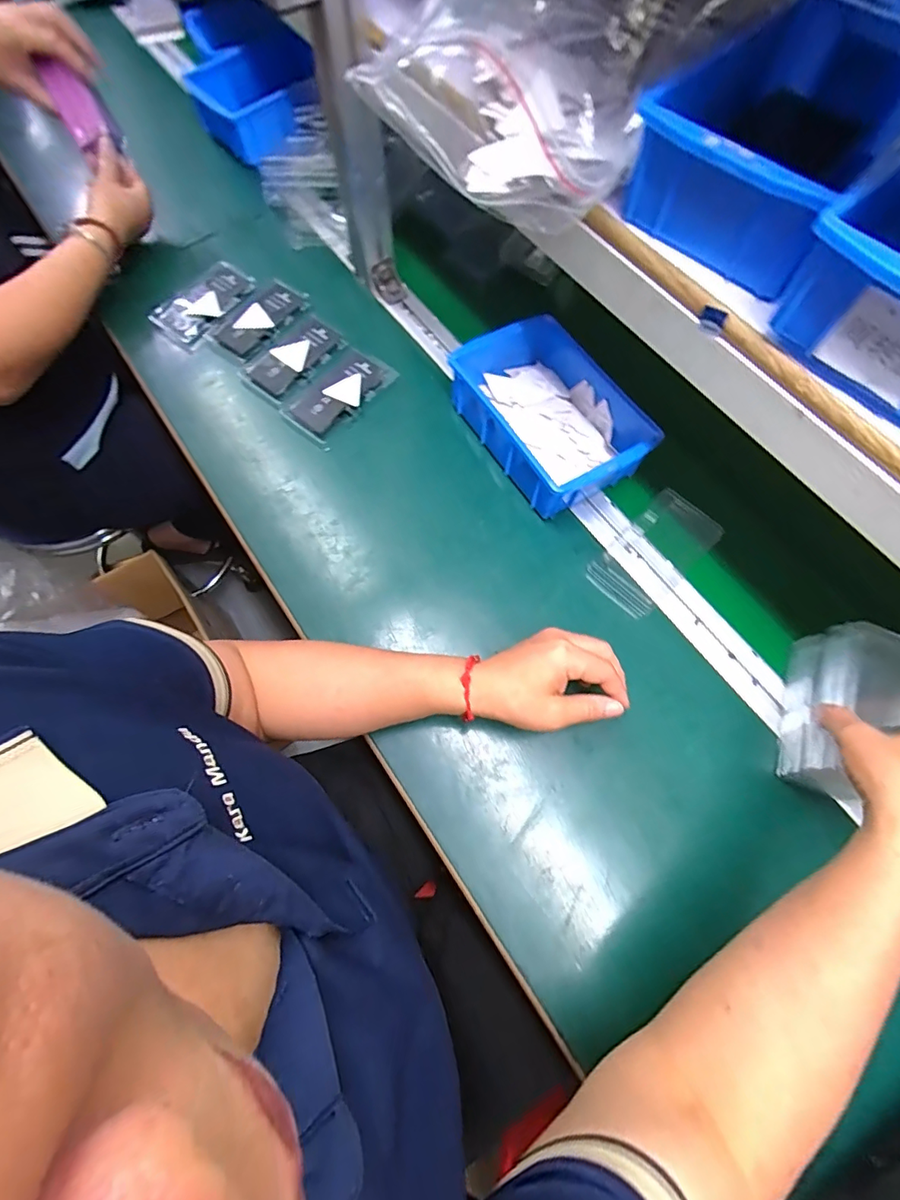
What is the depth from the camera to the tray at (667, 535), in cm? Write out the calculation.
Edge pixels: (697, 507), (608, 599)
Real size parallel to the image plane ≈ 12.8 cm
Apparent size = √((697 − 608)² + (599 − 507)²) = 128 px
Focal length ≈ 500 px
Depth = focal length × real size ÷ apparent size = 500 × 12.8 ÷ 128 = 50.0 cm
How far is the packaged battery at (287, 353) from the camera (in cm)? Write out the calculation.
Edge pixels: (257, 387), (326, 324)
Real size parallel to the image plane ≈ 11.1 cm
Apparent size = √((326 − 257)² + (387 − 324)²) = 93 px
Depth = focal length × real size ÷ apparent size = 500 × 11.1 ÷ 93 = 59.7 cm
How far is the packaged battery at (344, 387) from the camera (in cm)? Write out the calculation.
Edge pixels: (298, 426), (375, 360)
Real size parallel to the image plane ≈ 11.6 cm
Apparent size = √((375 − 298)² + (426 − 360)²) = 101 px
Depth = focal length × real size ÷ apparent size = 500 × 11.6 ÷ 101 = 57.4 cm
